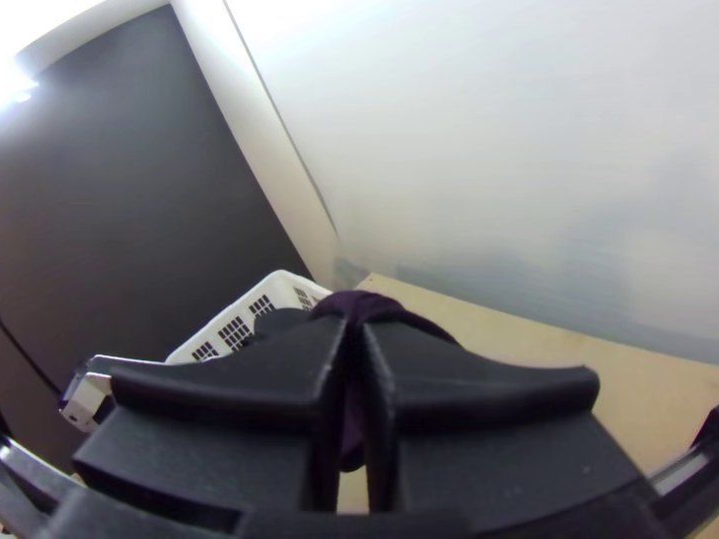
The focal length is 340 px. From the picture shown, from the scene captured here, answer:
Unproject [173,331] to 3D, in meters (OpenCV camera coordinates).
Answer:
(-0.945, 0.343, 1.555)

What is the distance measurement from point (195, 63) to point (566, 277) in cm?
172.9

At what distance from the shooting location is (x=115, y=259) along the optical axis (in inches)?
51.76

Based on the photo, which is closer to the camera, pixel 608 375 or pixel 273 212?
pixel 608 375

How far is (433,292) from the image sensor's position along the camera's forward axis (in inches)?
31.93

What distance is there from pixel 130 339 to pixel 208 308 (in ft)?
1.513

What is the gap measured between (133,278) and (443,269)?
1.387 metres

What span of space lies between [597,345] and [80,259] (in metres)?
1.865

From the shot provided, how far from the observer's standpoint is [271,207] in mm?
1726

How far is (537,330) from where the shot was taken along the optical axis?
23.32 inches

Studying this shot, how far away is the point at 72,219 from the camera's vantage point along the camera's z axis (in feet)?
3.757

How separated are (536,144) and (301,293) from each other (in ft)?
2.830

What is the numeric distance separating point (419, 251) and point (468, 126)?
0.449 meters

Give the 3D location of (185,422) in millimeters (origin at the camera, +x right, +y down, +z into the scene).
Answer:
(-24, 22, 40)

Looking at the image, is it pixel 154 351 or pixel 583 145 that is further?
pixel 154 351

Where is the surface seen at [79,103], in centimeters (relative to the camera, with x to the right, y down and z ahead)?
(-127.9, -70.1, 102.0)

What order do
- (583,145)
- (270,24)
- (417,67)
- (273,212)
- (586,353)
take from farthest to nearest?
(273,212)
(270,24)
(417,67)
(586,353)
(583,145)

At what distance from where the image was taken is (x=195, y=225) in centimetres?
152.1

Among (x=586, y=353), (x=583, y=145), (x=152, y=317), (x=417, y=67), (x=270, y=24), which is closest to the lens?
(x=583, y=145)

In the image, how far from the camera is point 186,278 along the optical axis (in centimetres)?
154.9

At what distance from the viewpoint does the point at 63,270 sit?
1162 millimetres

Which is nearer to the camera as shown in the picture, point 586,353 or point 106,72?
point 586,353

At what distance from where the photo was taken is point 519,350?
58.0cm
